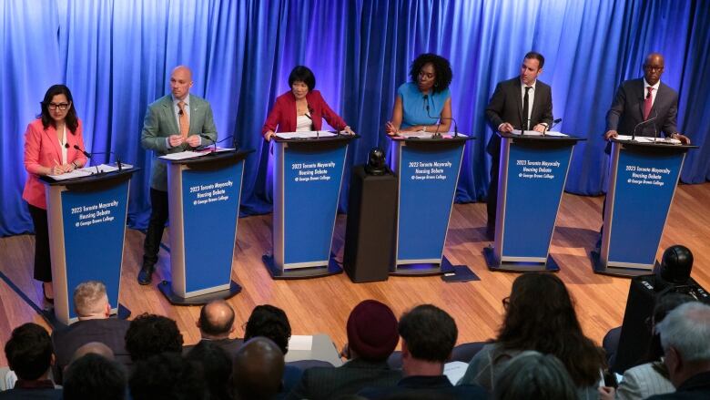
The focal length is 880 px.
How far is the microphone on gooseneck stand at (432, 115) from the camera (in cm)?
667.6
